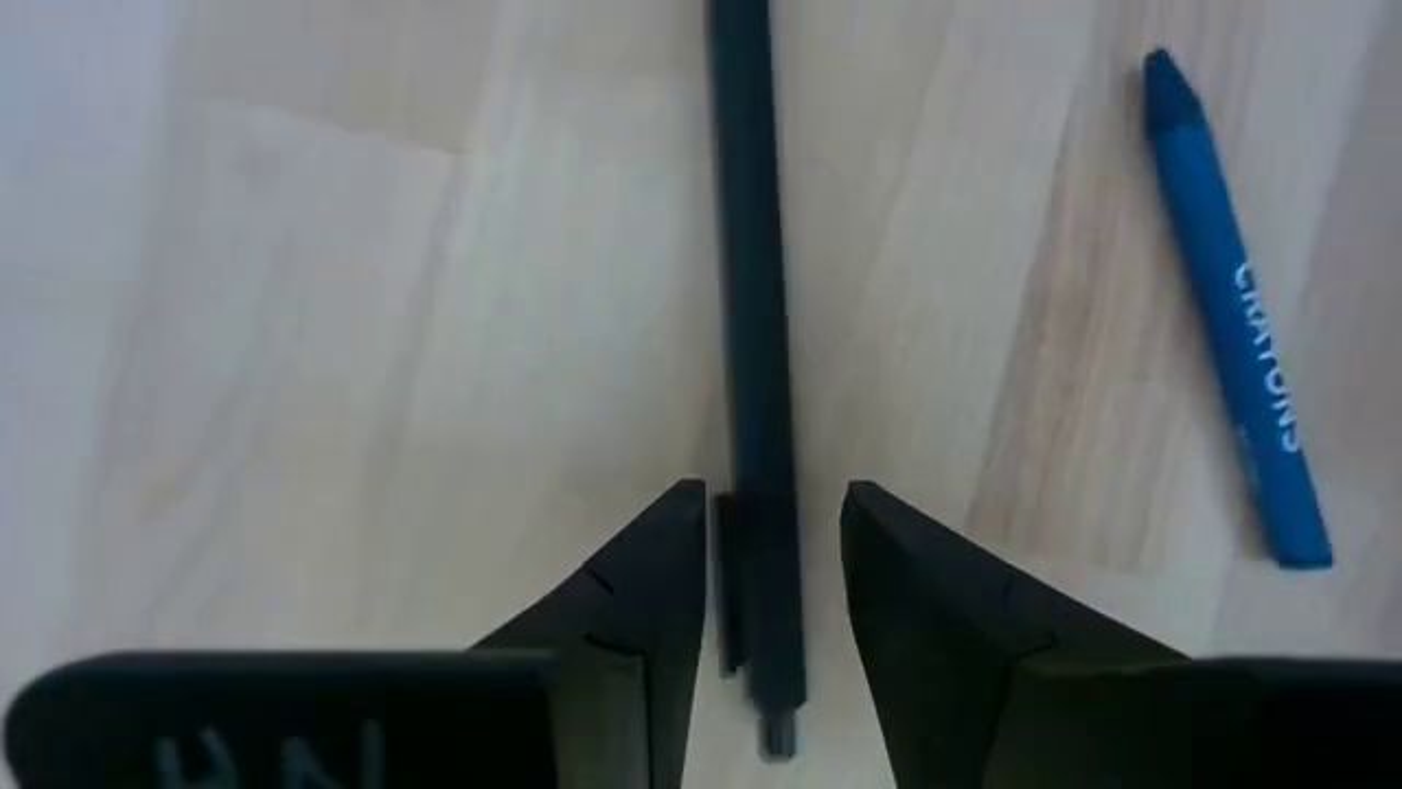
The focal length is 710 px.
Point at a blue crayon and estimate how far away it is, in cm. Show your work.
Pixel: (1175, 121)
Edges: (1153, 52), (1308, 569)
Apparent size = sqrt((1308 - 1153)**2 + (569 - 52)**2) = 540 px
Actual size ~ 8.8 cm
Distance = focal length * actual size / apparent size = 710 * 8.8 / 540 = 11.6 cm
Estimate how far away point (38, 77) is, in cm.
10.9
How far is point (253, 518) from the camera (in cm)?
11.3
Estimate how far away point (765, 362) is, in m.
0.111
